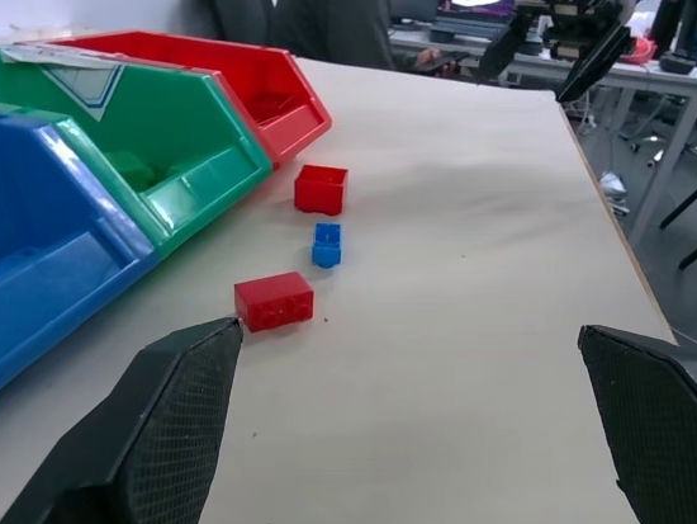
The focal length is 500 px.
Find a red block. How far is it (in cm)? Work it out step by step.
Location: (276, 301)
Edge pixels: (236, 310), (313, 293)
Apparent size = sqrt((313 - 236)^2 + (310 - 293)^2) = 79 px
True size ≈ 3.6 cm
Depth = focal length * true size / apparent size = 500 * 3.6 / 79 = 22.8 cm
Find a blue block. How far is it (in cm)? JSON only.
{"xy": [56, 248], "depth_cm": 18.6}
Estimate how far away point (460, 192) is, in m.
0.378
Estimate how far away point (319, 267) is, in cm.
27.6
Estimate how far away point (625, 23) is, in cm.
34.9
